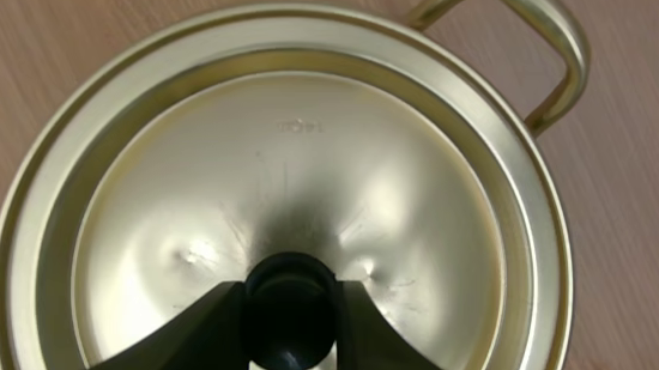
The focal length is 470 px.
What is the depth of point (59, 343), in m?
0.136
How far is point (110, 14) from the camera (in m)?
0.204
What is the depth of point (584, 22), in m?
0.222
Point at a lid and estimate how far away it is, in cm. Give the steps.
Position in the image: (263, 129)
Endpoints: (10, 194), (561, 213)
Apparent span = √((561 - 10)² + (213 - 194)²) = 551 px
Real span ≈ 16.4 cm
Depth = focal length × real span / apparent span = 470 × 16.4 / 551 = 14.0 cm
